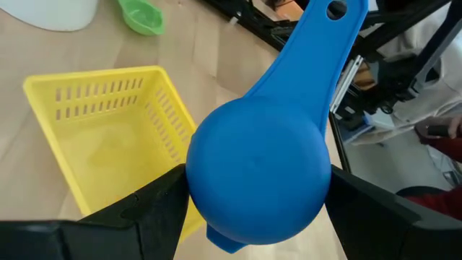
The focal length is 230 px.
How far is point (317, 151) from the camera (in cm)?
8.4
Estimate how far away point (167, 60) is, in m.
0.325
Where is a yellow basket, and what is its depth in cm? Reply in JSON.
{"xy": [112, 115], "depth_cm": 23.9}
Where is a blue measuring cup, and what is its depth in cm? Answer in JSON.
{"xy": [258, 162], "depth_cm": 8.4}
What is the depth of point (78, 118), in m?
0.215
